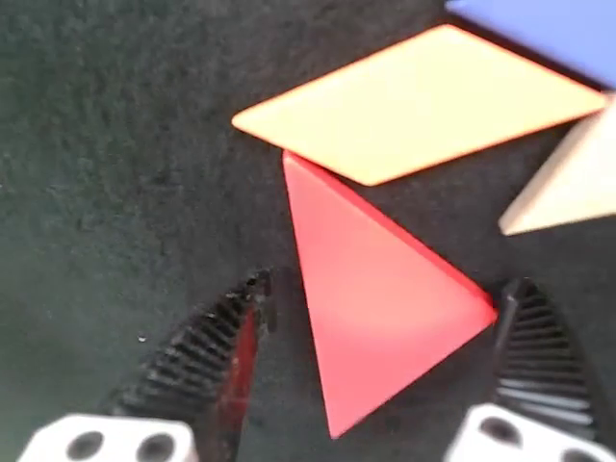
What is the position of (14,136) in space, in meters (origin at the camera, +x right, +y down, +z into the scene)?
(-0.075, -0.023, 0.115)

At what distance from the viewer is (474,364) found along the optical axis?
0.131 metres

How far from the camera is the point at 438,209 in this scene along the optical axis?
0.110 meters

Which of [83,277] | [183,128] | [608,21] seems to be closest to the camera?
[608,21]

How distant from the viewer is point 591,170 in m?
0.094

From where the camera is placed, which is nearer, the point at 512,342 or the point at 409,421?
the point at 512,342

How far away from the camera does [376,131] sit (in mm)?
96

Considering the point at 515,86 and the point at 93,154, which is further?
the point at 93,154

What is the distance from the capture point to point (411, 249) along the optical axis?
0.359ft

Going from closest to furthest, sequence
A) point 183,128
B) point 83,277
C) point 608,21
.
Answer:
point 608,21, point 183,128, point 83,277

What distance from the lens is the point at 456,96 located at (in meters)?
0.090

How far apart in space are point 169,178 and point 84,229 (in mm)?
33

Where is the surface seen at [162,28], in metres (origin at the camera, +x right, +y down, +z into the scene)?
(-0.031, -0.044, 0.099)

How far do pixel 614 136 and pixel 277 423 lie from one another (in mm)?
131

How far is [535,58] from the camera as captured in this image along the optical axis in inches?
3.55

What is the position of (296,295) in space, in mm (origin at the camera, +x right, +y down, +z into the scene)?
(-2, 21, 128)

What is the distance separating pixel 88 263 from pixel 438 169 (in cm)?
10.3

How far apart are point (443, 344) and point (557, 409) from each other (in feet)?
0.133

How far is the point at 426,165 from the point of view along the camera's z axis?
9.9cm

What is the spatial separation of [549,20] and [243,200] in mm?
77

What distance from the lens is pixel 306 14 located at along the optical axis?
94mm

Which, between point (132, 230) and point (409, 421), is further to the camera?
point (409, 421)

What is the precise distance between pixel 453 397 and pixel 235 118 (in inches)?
4.23
